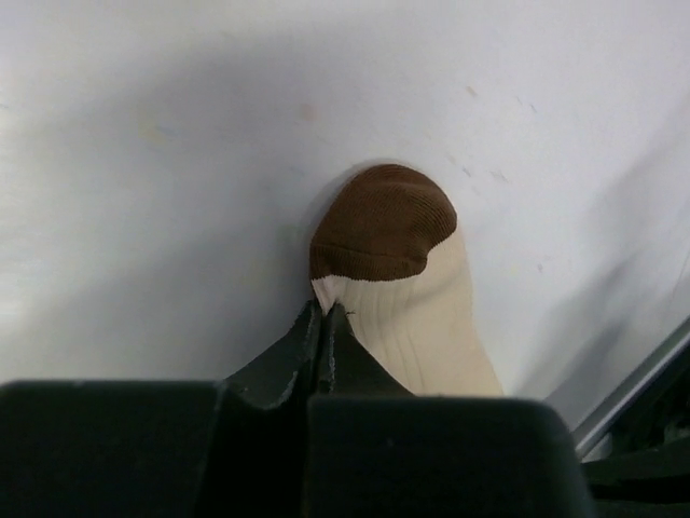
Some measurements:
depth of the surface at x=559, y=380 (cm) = 25.5
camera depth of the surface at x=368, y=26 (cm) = 13.7
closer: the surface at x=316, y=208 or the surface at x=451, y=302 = surface at x=316, y=208
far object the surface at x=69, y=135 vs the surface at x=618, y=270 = surface at x=618, y=270
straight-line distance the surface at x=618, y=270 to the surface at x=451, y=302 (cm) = 14.5
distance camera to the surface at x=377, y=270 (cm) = 15.5
